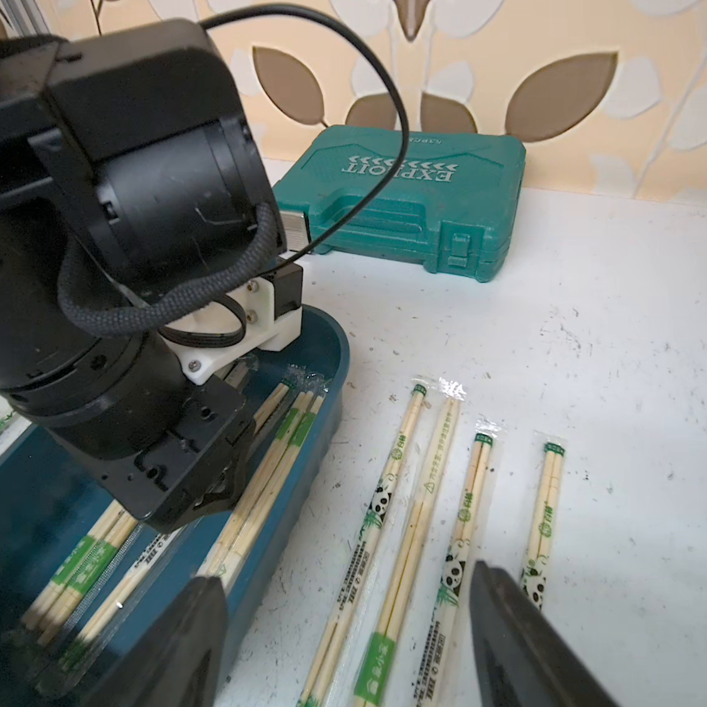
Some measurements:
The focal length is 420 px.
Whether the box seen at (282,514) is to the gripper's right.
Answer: no
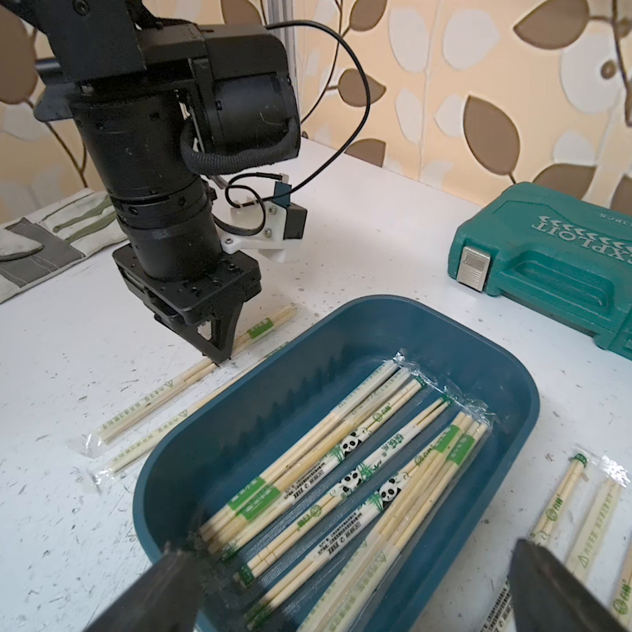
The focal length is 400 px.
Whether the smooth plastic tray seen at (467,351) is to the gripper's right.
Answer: yes
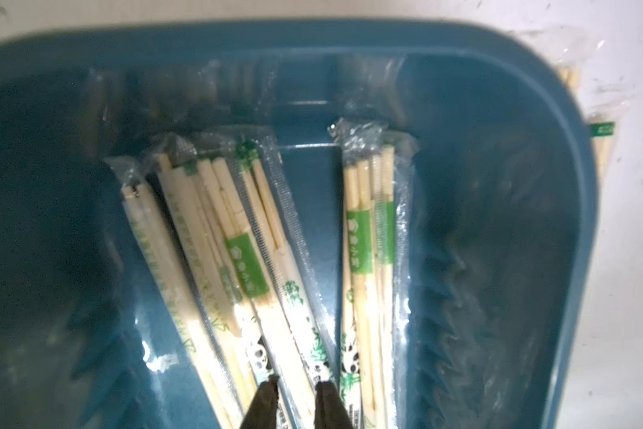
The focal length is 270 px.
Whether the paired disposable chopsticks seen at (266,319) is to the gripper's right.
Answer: no
